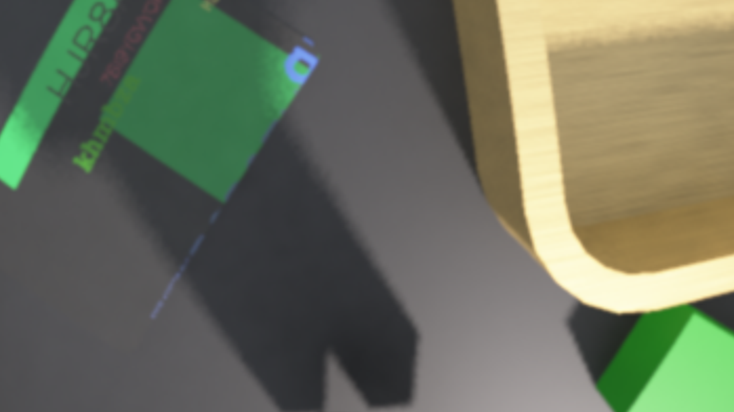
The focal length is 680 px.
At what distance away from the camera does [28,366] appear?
15.5cm

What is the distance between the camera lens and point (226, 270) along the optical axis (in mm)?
151

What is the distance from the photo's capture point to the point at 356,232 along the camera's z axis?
0.494ft

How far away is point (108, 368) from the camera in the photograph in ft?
0.510

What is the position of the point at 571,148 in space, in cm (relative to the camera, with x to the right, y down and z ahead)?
(4.5, -1.3, 14.5)

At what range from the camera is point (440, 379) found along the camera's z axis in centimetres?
15.9

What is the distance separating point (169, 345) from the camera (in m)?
0.155

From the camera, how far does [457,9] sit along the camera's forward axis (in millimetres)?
138

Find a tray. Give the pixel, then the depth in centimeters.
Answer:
[724,36], 14.1 centimeters

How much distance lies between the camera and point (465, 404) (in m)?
0.161

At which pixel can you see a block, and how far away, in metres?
(709, 392), 0.142 metres

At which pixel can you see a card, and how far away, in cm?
[131, 137], 14.3 cm

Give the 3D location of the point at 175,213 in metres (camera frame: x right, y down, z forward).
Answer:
(-0.043, 0.002, 0.147)
